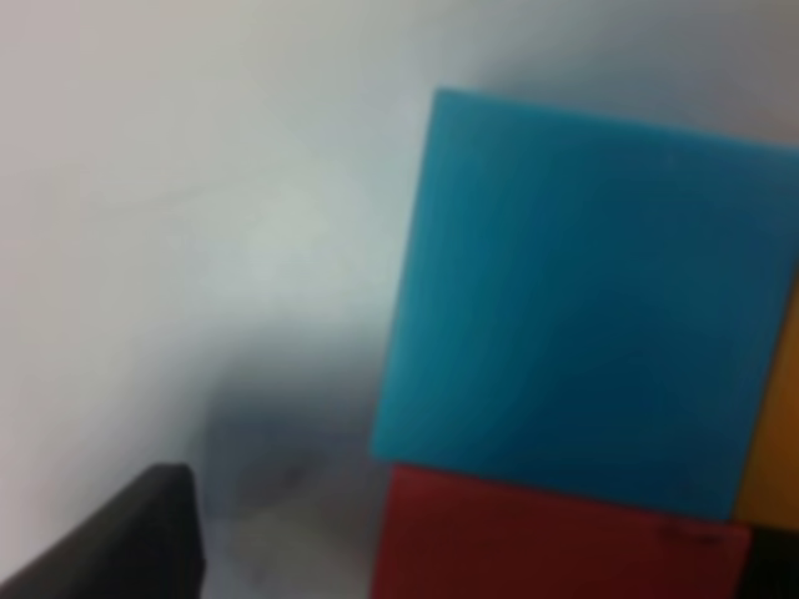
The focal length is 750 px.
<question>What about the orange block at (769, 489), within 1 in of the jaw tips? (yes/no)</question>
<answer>no</answer>
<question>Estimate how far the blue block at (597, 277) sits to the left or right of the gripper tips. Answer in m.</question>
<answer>0.018 m right</answer>
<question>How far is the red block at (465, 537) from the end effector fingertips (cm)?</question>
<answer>~3.2 cm</answer>
